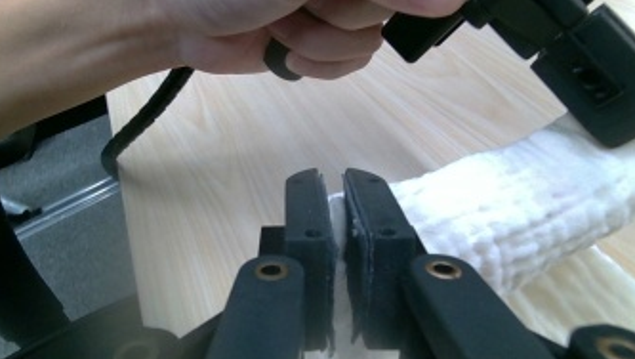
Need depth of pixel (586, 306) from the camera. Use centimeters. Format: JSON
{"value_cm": 17.9}

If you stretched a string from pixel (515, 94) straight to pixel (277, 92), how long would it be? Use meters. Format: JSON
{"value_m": 0.173}

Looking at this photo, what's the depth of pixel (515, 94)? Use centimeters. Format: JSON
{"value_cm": 28.3}

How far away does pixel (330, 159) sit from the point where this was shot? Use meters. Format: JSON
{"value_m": 0.273}

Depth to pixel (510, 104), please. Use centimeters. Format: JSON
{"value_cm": 27.8}

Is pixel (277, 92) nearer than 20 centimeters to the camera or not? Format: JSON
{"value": false}

